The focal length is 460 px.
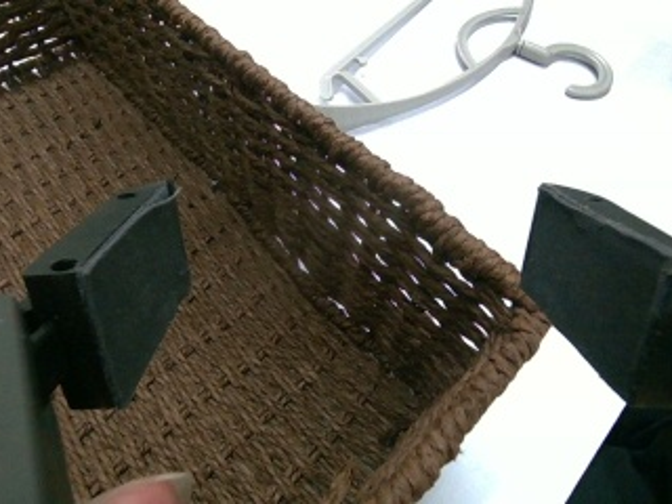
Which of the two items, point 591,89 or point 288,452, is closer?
point 288,452

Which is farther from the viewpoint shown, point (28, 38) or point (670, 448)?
point (28, 38)

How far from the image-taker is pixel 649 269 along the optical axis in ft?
0.234

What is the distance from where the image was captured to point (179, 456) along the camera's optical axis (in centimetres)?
20.2

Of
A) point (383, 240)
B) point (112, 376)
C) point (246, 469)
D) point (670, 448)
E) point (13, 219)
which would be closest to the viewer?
point (112, 376)

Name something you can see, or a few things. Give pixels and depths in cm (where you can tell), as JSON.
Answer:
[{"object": "basket", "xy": [232, 347], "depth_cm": 23.2}, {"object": "hanger", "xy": [446, 89]}]

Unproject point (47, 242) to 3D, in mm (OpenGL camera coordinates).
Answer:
(-167, 5, -258)

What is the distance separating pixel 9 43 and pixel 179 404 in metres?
0.286

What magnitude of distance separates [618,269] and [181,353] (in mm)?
202

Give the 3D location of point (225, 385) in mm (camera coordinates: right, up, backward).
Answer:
(-54, -65, -222)

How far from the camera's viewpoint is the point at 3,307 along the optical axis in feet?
0.223

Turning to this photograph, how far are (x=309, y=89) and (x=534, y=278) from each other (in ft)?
0.966

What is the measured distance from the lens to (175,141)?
30.2 cm

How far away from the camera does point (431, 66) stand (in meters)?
0.385

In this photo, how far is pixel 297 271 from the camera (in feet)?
0.826

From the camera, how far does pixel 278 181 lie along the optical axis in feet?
0.696

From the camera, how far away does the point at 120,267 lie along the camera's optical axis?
77 millimetres

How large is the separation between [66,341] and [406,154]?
28.3cm
